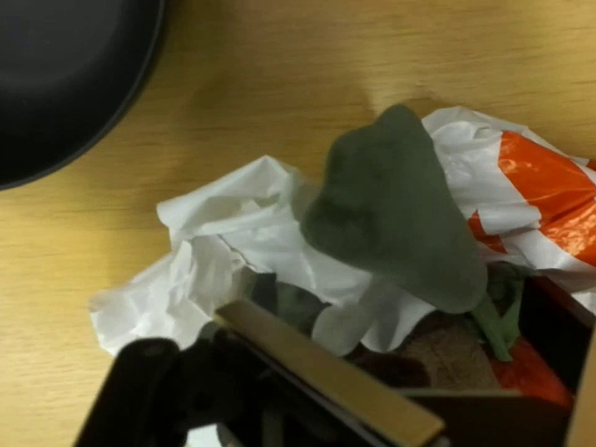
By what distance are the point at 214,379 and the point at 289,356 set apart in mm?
25

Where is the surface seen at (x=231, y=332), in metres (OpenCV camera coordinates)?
(-0.016, 0.027, 0.112)

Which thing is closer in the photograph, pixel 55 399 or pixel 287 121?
pixel 287 121

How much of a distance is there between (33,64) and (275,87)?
0.374ft

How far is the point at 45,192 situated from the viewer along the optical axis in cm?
24.1

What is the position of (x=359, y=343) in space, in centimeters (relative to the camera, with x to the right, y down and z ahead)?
(2.2, 4.3, 16.1)

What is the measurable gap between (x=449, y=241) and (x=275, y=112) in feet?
0.370

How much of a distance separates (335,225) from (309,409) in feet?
0.232

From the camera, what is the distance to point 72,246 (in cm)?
25.0

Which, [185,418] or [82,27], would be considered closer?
[185,418]

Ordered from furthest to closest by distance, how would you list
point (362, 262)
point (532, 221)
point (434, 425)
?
1. point (532, 221)
2. point (362, 262)
3. point (434, 425)

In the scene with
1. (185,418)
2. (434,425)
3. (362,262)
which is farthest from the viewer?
(362,262)

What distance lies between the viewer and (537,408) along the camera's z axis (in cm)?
8.9

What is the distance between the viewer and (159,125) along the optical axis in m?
0.228

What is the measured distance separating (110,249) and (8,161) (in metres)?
0.074

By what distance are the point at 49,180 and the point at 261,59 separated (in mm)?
125

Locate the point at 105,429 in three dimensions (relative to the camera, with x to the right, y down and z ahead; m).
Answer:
(-0.034, 0.036, 0.081)

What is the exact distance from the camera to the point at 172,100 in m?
0.224

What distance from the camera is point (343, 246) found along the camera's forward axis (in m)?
0.145

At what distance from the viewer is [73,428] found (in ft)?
0.950

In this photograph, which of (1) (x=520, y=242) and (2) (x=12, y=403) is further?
(2) (x=12, y=403)

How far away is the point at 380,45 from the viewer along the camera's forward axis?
211mm

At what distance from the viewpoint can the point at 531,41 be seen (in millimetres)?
207
